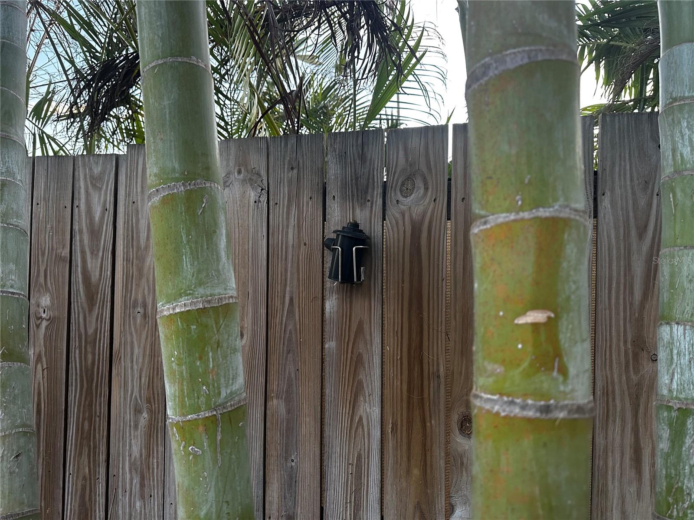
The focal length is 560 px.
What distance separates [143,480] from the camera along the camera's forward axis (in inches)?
80.7

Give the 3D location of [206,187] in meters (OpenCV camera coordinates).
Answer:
(-0.23, -0.12, 0.90)

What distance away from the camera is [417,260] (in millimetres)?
1886

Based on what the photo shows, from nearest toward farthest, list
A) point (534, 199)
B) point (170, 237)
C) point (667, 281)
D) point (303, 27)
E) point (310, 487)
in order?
point (534, 199) → point (170, 237) → point (667, 281) → point (310, 487) → point (303, 27)

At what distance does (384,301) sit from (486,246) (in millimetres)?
1337

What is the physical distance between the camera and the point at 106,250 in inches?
85.7

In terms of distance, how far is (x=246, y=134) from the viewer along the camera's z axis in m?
3.09

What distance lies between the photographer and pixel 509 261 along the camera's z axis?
0.55 m

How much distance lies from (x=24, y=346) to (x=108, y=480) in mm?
850

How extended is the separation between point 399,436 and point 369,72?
5.89 feet

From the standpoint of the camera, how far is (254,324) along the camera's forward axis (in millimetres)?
1999

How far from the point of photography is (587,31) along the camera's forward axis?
12.8ft

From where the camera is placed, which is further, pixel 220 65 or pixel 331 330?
pixel 220 65

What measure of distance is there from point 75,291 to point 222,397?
5.15 feet

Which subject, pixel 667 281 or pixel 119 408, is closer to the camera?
pixel 667 281

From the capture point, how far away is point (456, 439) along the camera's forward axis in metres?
1.81

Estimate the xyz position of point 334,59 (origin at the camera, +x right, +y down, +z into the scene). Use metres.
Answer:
(-0.08, -1.31, 3.62)

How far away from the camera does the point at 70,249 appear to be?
2209mm

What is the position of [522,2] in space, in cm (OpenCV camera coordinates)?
(18, -27, 58)

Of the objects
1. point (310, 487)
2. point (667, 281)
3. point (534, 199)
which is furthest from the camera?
point (310, 487)

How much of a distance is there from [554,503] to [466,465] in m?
1.34

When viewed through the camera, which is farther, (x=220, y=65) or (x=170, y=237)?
(x=220, y=65)

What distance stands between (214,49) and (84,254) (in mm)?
1700
